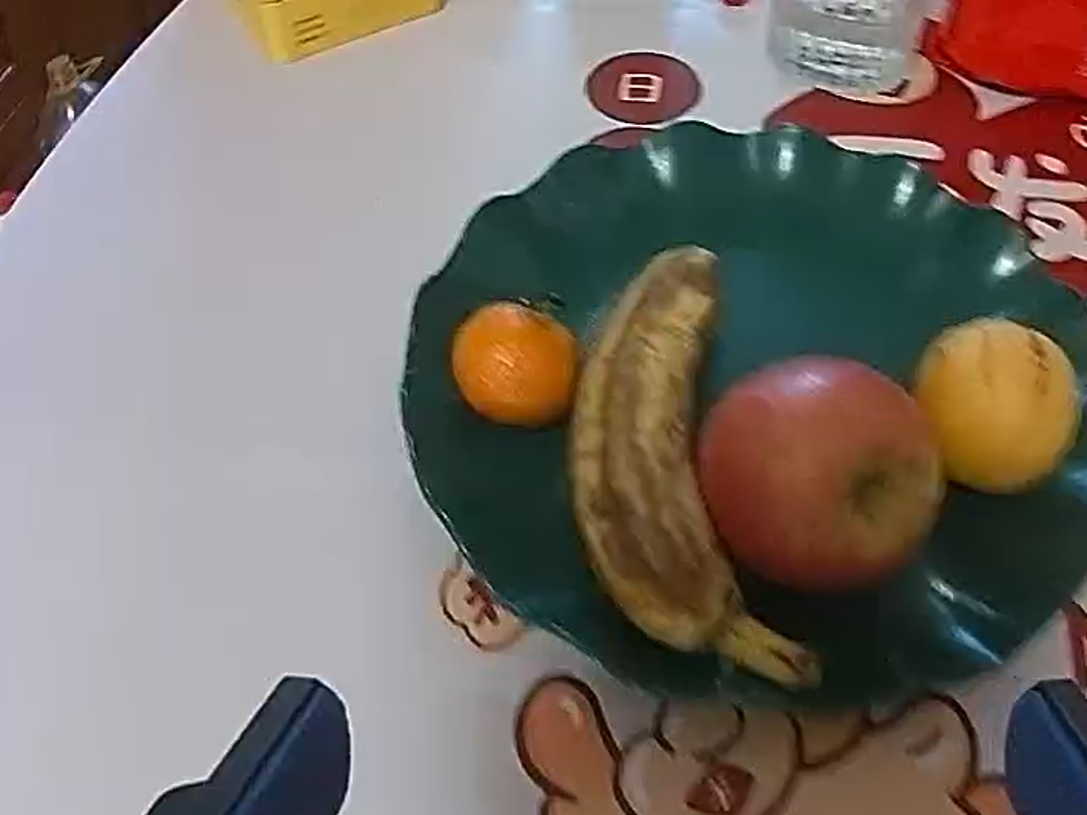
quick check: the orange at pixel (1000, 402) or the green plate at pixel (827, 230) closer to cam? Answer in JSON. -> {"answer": "orange"}
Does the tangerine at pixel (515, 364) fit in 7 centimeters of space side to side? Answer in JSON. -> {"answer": true}
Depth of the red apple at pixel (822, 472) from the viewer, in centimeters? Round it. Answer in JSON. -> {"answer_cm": 24}
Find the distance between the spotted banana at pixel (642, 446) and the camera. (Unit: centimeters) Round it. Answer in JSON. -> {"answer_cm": 27}
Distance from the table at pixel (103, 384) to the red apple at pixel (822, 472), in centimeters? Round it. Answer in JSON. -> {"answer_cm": 27}
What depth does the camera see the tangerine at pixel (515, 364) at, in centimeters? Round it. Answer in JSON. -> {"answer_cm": 28}
